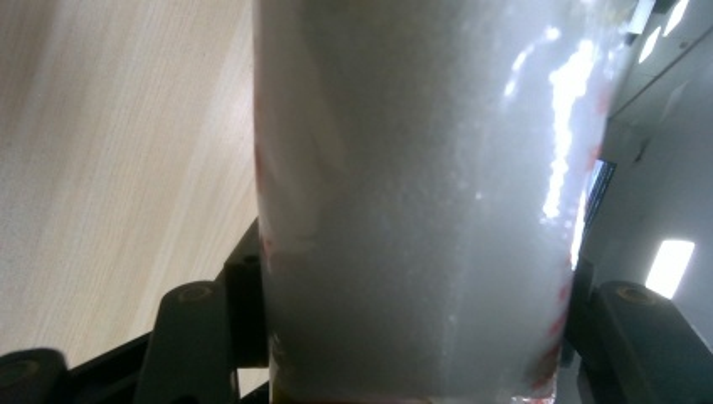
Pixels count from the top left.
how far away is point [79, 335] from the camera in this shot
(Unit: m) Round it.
roughly 0.19 metres
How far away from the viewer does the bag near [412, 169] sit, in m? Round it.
roughly 0.05 metres
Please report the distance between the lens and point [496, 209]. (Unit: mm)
roughly 57 millimetres
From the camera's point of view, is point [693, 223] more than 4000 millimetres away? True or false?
false
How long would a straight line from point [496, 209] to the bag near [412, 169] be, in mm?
roughly 15 millimetres
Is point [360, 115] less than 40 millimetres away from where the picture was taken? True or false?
false
